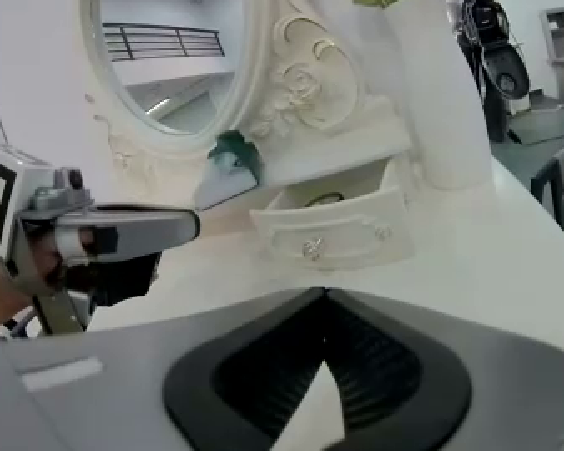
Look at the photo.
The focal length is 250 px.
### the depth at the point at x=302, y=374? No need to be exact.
10 cm

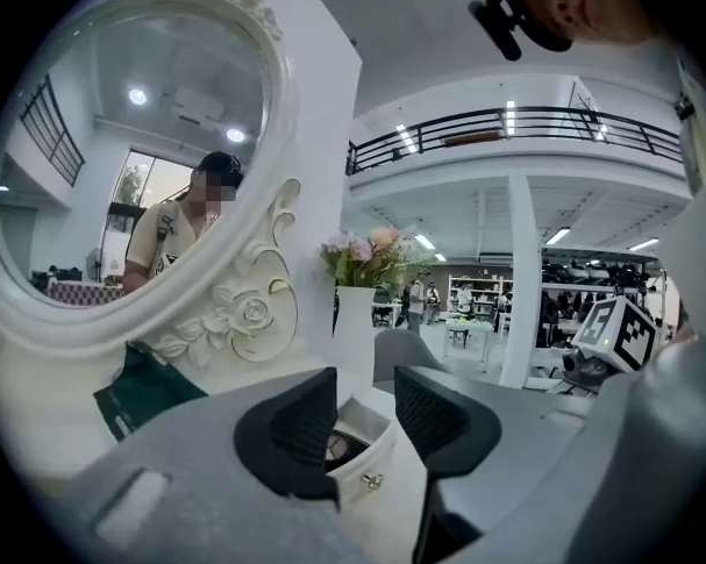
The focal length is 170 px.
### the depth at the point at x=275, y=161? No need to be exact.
24 cm

